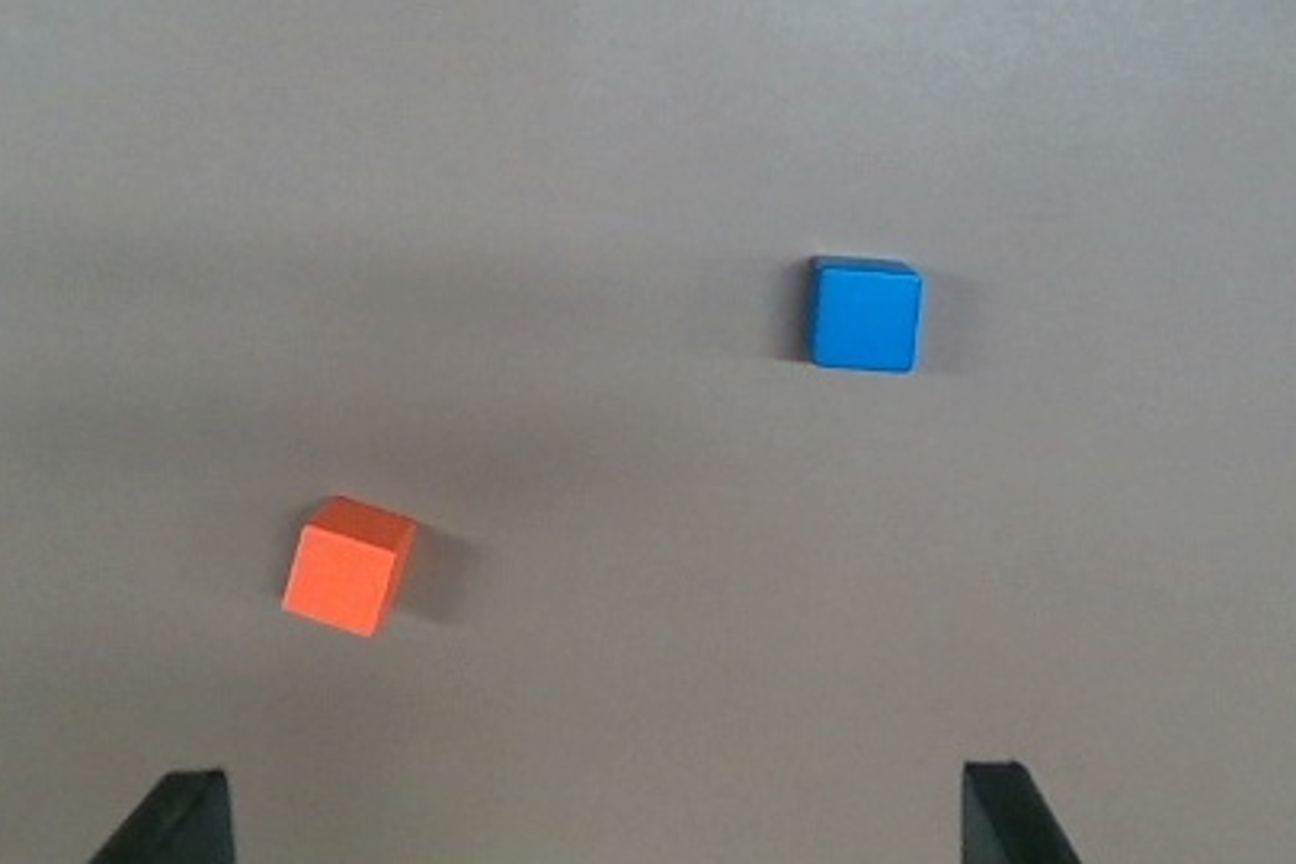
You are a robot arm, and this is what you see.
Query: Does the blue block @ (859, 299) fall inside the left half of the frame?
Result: No
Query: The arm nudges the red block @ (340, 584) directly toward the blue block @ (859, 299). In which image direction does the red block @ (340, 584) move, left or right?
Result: Right
